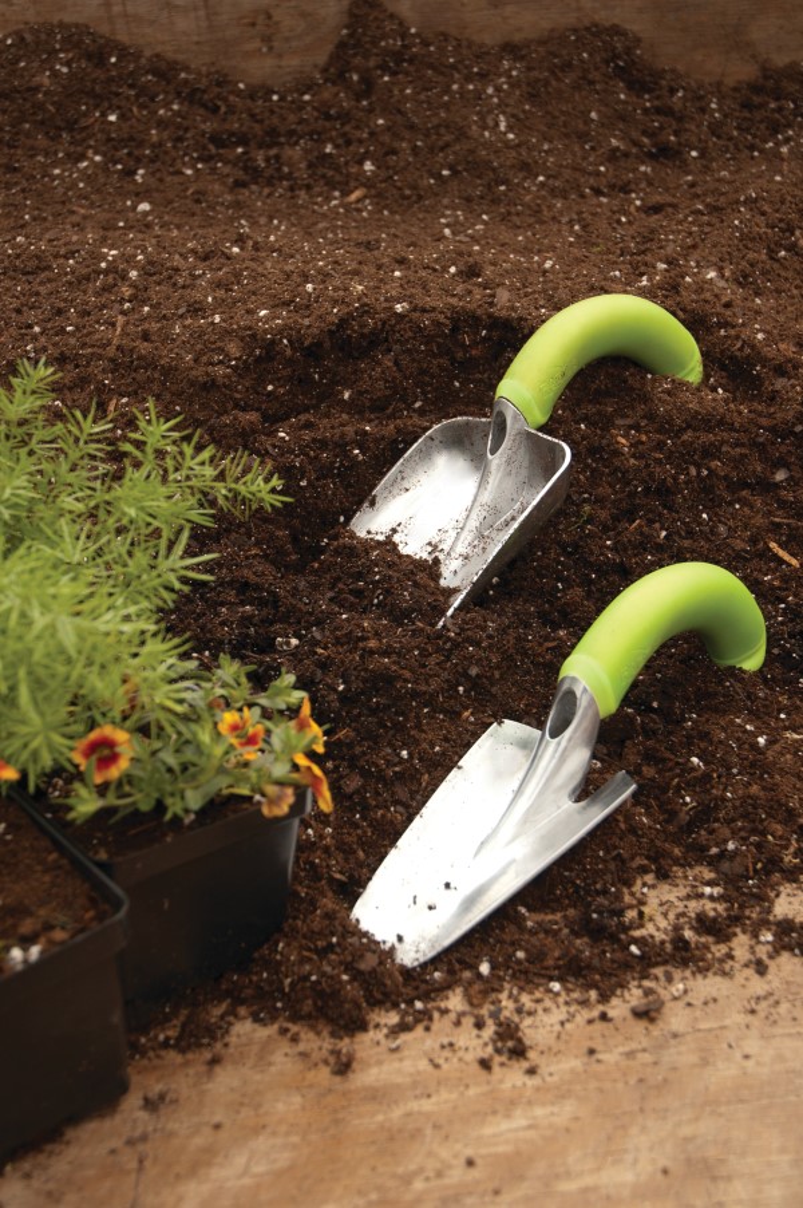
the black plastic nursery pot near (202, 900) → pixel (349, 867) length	9.4 cm.
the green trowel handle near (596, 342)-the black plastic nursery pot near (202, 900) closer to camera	The black plastic nursery pot.
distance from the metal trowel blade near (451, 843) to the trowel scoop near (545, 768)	6.0 cm.
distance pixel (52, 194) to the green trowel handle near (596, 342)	48.2 cm.
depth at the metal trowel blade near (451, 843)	84.1 cm.
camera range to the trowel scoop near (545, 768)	85.0 cm.
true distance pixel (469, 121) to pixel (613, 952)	73.4 cm.
